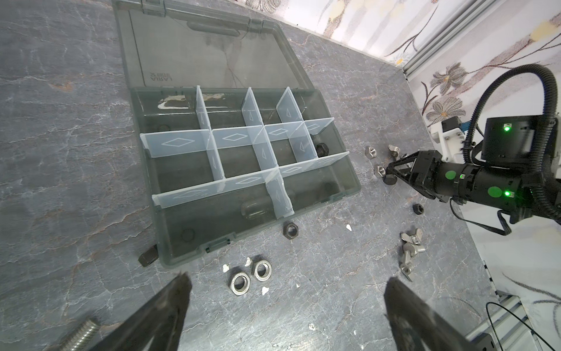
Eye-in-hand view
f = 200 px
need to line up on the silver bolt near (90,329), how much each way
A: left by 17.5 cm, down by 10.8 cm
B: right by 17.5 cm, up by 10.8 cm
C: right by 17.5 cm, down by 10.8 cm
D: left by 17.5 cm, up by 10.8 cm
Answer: A
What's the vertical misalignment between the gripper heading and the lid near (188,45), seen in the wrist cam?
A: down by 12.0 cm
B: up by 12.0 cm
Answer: B
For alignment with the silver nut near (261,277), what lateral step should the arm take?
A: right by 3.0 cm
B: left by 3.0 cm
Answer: B
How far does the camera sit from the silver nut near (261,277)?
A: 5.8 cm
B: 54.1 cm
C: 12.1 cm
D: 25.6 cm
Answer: D
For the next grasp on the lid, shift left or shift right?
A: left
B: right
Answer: A
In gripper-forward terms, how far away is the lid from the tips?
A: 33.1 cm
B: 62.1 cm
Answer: A
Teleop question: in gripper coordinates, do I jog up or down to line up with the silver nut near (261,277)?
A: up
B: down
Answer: B
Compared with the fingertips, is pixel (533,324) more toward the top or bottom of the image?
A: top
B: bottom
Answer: B
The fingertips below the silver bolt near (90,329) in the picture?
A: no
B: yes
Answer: A
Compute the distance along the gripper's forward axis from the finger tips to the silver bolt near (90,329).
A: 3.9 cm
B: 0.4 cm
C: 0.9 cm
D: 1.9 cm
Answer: A
